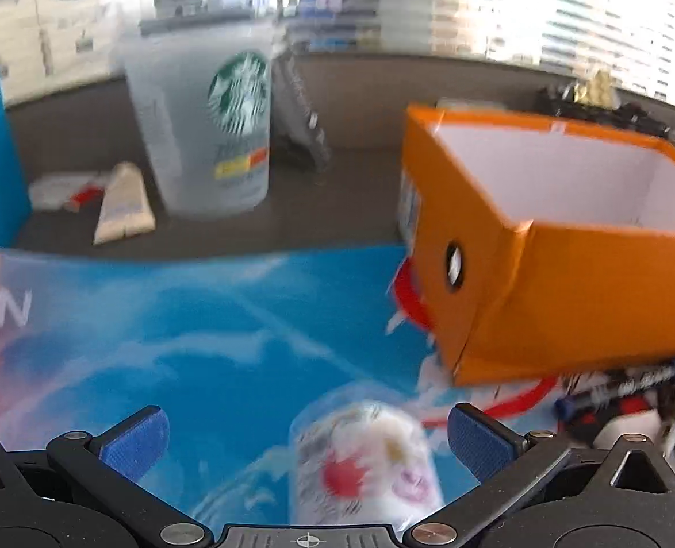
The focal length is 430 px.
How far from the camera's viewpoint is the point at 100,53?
0.439m

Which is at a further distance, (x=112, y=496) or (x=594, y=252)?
(x=594, y=252)

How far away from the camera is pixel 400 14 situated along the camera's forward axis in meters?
0.449

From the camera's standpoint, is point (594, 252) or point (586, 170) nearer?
point (594, 252)

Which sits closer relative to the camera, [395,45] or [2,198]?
[2,198]

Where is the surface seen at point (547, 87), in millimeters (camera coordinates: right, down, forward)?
(258, -231, 445)

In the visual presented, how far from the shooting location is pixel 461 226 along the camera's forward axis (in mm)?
215

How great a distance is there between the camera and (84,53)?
434mm

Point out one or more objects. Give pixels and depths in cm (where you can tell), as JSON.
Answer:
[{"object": "small patterned cylinder", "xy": [367, 466]}, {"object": "printed mat", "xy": [137, 334], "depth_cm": 25.5}]

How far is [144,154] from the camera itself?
1.695 feet

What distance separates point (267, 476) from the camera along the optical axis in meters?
0.181

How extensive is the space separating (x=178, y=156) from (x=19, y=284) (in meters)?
0.172

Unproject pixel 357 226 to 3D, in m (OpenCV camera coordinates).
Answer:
(0.018, -0.041, 0.371)

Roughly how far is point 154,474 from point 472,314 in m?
0.173

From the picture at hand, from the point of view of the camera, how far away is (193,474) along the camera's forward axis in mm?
179

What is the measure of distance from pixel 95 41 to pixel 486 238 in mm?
530

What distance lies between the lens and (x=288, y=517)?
164 mm

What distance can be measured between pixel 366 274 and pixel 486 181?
149 millimetres
